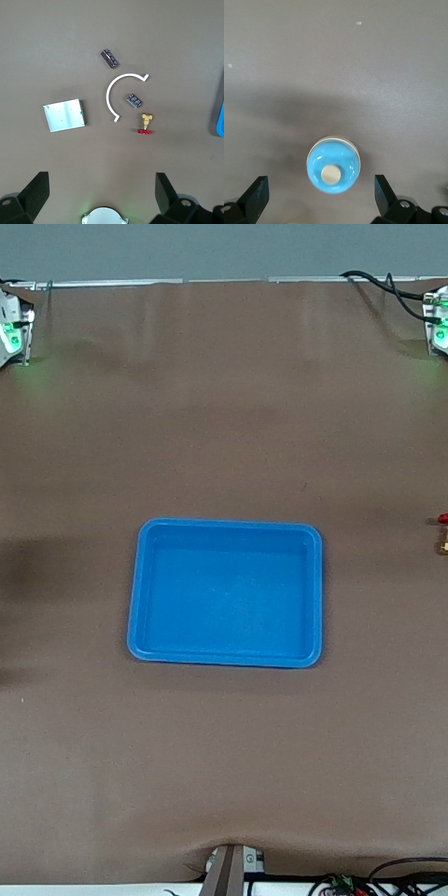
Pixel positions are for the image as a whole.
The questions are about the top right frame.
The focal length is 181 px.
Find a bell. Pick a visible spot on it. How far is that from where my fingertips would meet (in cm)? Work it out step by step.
Where the fingertips would meet: pixel (321, 178), depth ≈ 16.4 cm
Bell: pixel (332, 166), depth ≈ 18.4 cm
Ahead = object depth - fingertip depth = 18.4 - 16.4 = 2.0 cm
Right of the fingertips ≈ 1.0 cm
Down from the fingertips ≈ -0.5 cm
Total distance = √(ahead² + right² + down²) = √(2.0² + 1.0² + (-0.5)²) = 2.3 cm
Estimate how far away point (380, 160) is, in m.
0.216
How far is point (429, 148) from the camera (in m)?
0.210
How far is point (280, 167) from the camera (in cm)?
22.6
